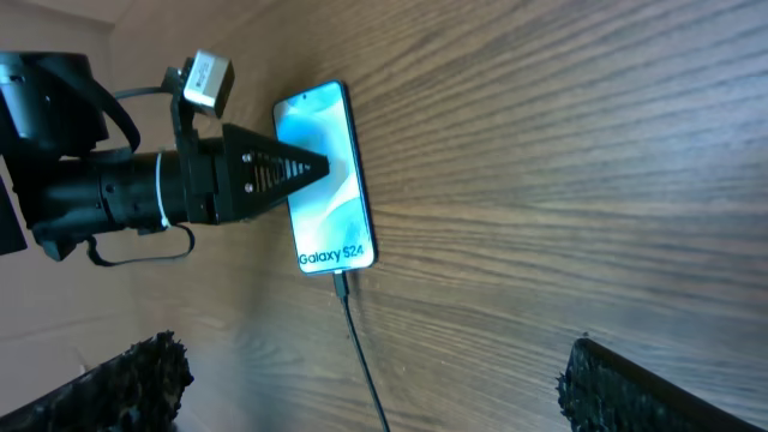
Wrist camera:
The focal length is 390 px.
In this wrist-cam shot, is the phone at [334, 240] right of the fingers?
No.
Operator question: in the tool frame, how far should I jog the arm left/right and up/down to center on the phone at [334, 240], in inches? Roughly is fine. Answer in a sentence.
The alignment correction needed for the phone at [334, 240] in gripper coordinates is 2 inches left and 4 inches down.
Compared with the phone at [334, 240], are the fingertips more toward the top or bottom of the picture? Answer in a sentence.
The fingertips are nearer the bottom of the picture than the phone at [334, 240].
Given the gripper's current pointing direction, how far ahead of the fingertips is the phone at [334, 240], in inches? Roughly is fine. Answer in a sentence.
Along where the gripper points, the separation between its tips and the phone at [334, 240] is 9 inches.
